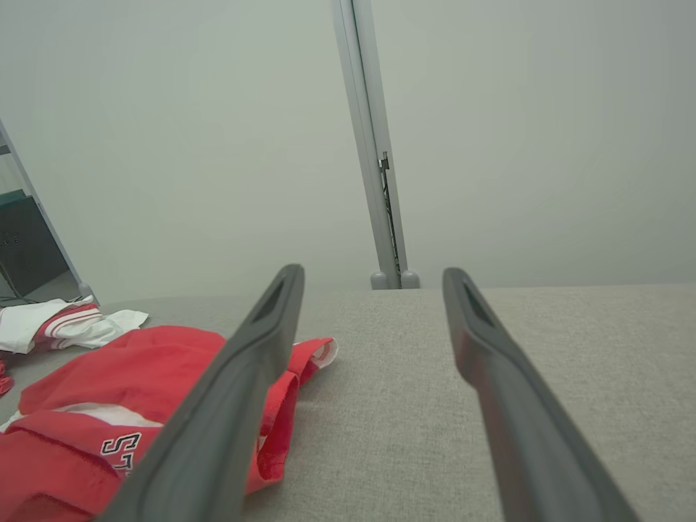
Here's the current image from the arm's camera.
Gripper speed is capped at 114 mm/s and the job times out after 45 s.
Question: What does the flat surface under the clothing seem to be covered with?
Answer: It seems to be covered with a grey woven fabric.

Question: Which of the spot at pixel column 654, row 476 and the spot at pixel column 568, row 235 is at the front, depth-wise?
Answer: The spot at pixel column 654, row 476.

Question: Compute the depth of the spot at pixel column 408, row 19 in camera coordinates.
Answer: 57.3 centimeters.

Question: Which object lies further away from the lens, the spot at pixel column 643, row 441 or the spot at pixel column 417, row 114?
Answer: The spot at pixel column 417, row 114.

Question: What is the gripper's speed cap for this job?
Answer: The gripper's speed is capped at 114 mm/s.

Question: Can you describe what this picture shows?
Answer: Two grey gripper fingers reach over a grey fabric-like surface with red and white clothing on the left and pale panels behind.

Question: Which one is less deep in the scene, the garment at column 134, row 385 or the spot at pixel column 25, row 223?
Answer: The garment at column 134, row 385.

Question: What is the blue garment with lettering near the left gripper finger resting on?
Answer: It's red, not blue, and rests on a grey surface.

